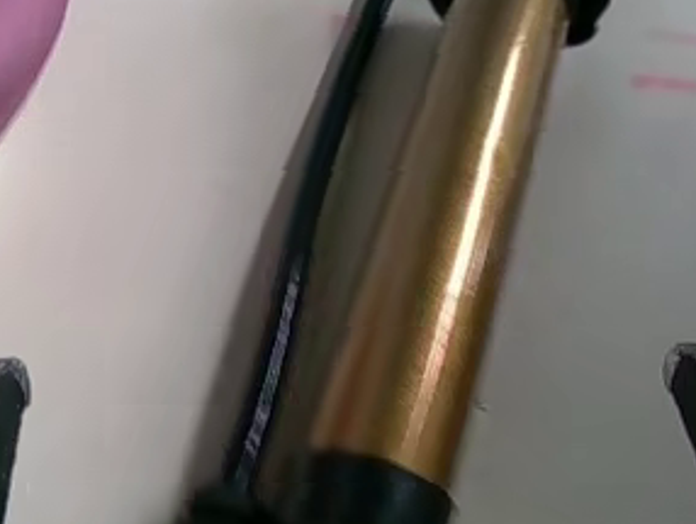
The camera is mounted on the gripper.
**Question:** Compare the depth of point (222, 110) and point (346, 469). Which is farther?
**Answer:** point (222, 110)

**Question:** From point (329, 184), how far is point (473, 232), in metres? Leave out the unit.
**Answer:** 0.041

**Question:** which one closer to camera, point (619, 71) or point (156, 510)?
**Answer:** point (156, 510)

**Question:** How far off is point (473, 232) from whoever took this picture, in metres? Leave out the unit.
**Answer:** 0.187

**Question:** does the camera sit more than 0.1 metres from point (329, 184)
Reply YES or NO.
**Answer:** YES

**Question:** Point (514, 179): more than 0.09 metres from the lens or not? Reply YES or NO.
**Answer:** YES

